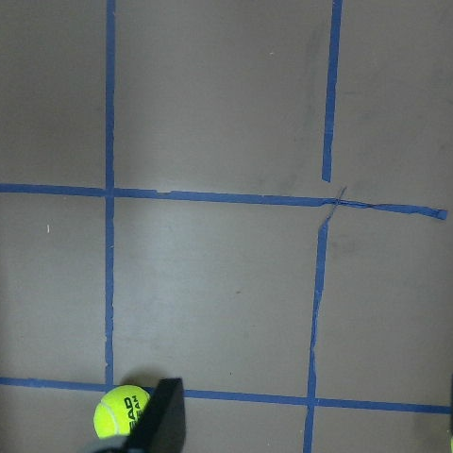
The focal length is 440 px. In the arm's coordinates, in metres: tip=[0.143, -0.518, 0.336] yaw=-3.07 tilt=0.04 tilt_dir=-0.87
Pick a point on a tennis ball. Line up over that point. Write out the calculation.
Tennis ball: at (120, 408)
Spot straight below the gripper: (301, 256)
Error right in the picture ≈ -0.199 m
Error up in the picture ≈ -0.156 m
Picture right, in the arm's axes = (cos(yaw), sin(yaw)) = (cos(-3.07), sin(-3.07)) = (-0.997, -0.072)
Picture up, in the arm's axes = (-sin(yaw), cos(yaw)) = (0.072, -0.997)
Move = error right · picture right + error up · picture up = -0.199 · (-0.997, -0.072) + (-0.156) · (0.072, -0.997) = (0.187, 0.170) m
Goal = tip + move = (0.143, -0.518) + (0.187, 0.170) = (0.330, -0.348) m
Distance to move = √(0.187² + 0.170²) = 0.253 m
Already lined up (within 0.02 m)? 0.253 ≥ 0.02, so no
